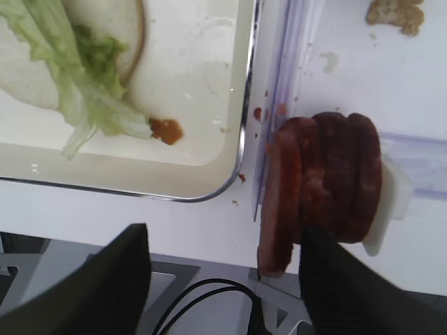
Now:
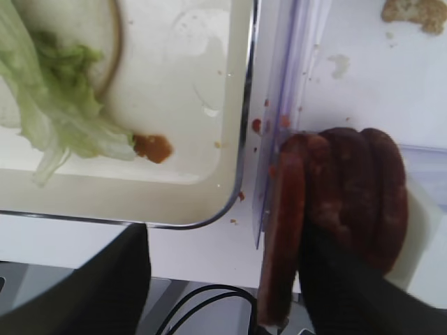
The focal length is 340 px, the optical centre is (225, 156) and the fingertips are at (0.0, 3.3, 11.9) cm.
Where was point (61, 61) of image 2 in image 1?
[94, 49]
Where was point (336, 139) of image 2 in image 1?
[323, 120]
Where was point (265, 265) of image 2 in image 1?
[267, 223]
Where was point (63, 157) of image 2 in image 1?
[91, 132]
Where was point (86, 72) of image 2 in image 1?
[114, 61]
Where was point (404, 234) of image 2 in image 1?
[378, 200]
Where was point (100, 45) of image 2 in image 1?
[126, 38]
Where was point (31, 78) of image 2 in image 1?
[71, 59]
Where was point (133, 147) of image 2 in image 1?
[150, 127]
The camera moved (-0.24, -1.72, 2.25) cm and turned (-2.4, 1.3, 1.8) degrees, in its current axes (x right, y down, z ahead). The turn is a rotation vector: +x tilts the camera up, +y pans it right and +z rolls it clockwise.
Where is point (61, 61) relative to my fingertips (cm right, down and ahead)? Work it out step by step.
In image 1: (94, 49)
Lens distortion: small
With the camera's turn undone = (94, 49) rotated by (2.4, -1.3, -1.8) degrees = (80, 36)
Disparity in y = 36 - 61 = -25 px
Pixels from centre = 36 - 156 = -120 px
Depth = (focal length * move down - pixels from centre * move ahead) / disparity = (340 * (-1.72) - (-120) * 2.25) / (-25) = (-584.8 - (-270)) / (-25) = -314.8 / (-25) = 12.6 cm
Right of the camera = (x - centre x) * depth / focal length = (61 - 225) * 12.6 / 340 = -6.1 cm
Down from the camera = (y - centre y) * depth / focal length = (61 - 156) * 12.6 / 340 = -3.5 cm
From the fingertips = (right, down, depth) - fingertips = (-6.1, -3.5, 12.6) - (0.0, 3.3, 11.9) = (-6.1, -6.8, 0.7) cm
Would closing now pinch that exact spot? no
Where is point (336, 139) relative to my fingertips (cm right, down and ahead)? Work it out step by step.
In image 1: (323, 120)
Lens distortion: small
With the camera's turn undone = (323, 120) rotated by (2.4, -1.3, -1.8) degrees = (314, 103)
Disparity in y = 103 - 139 = -36 px
Pixels from centre = 103 - 156 = -53 px
Depth = (focal length * move down - pixels from centre * move ahead) / disparity = (340 * (-1.72) - (-53) * 2.25) / (-36) = (-584.8 - (-119.25)) / (-36) = -465.55 / (-36) = 12.9 cm
Right of the camera = (x - centre x) * depth / focal length = (336 - 225) * 12.9 / 340 = 4.2 cm
Down from the camera = (y - centre y) * depth / focal length = (139 - 156) * 12.9 / 340 = -0.6 cm
From the fingertips = (right, down, depth) - fingertips = (4.2, -0.6, 12.9) - (0.0, 3.3, 11.9) = (4.2, -3.9, 1.0) cm
Would closing now pinch that exact spot? no
